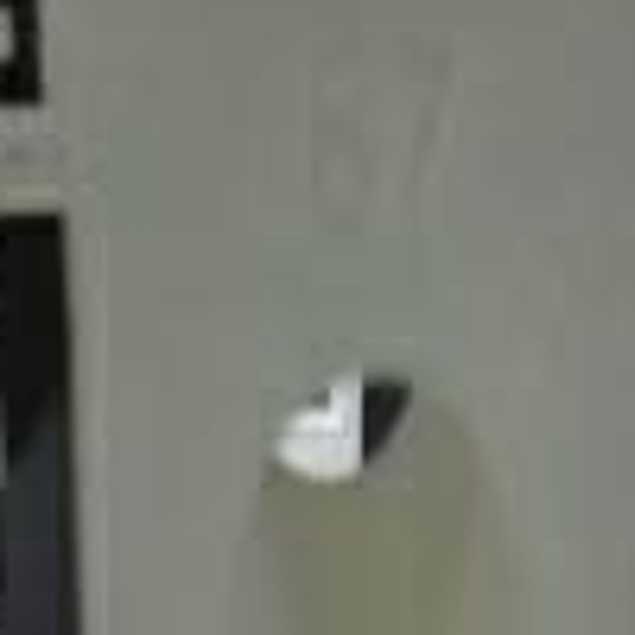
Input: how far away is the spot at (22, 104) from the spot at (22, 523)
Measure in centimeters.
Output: Roughly 13.2 centimeters in a straight line.
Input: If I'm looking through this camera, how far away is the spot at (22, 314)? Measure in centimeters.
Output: About 20.0 centimeters from the camera.
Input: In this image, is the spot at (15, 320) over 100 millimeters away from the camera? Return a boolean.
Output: True
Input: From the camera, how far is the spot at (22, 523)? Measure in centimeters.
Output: I'd estimate 20.8 centimeters.
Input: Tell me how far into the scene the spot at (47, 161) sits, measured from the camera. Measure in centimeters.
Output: I'd say 8.7 centimeters.
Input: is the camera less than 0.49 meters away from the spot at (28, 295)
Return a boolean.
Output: True
